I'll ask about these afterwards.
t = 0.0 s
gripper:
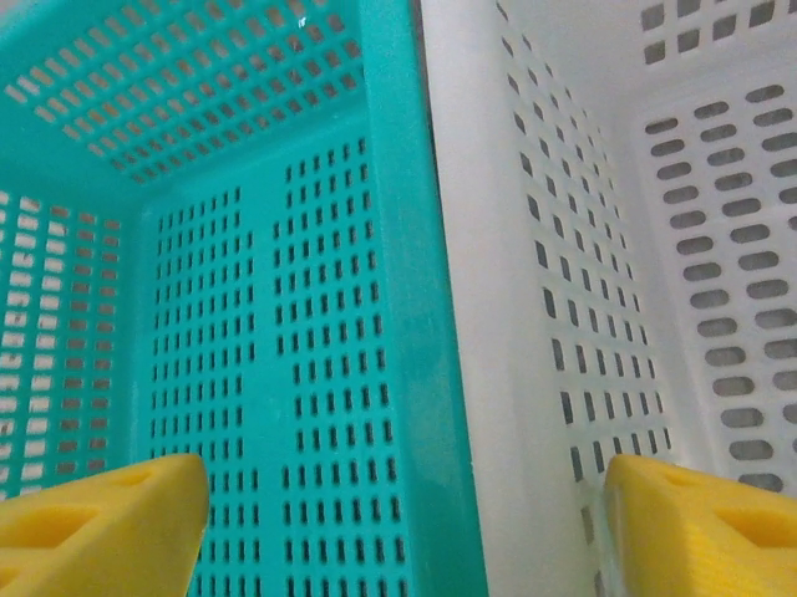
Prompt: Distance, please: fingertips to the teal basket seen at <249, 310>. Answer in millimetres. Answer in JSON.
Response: {"result_mm": 179}

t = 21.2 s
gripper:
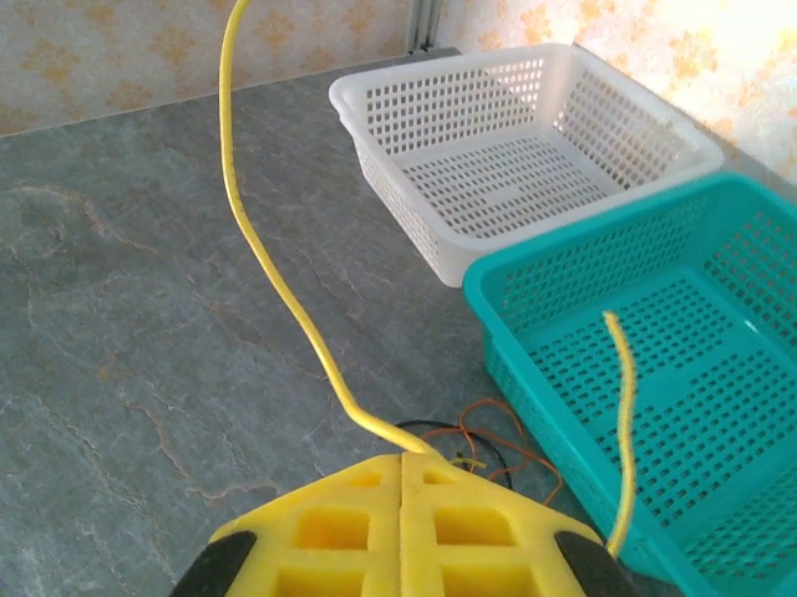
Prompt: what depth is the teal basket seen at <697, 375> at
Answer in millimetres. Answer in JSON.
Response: {"result_mm": 445}

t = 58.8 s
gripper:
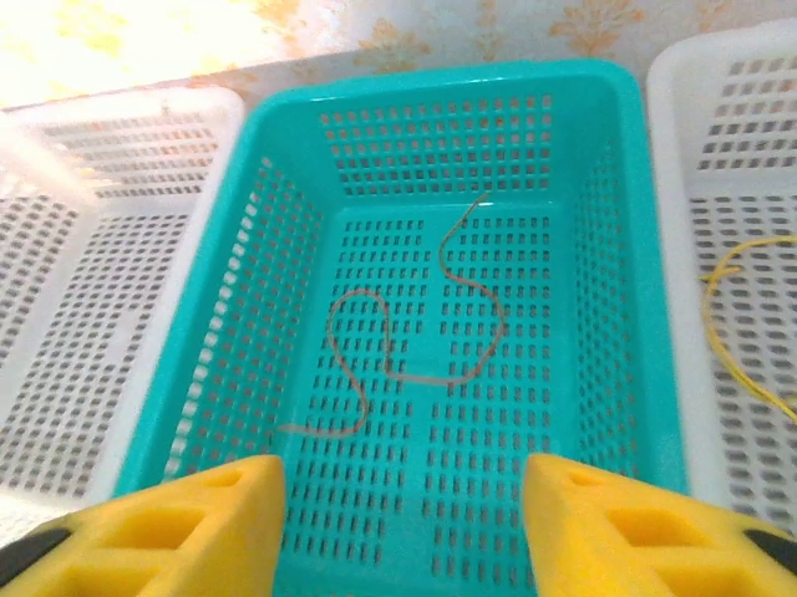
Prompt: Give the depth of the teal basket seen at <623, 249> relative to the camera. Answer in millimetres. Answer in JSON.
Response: {"result_mm": 255}

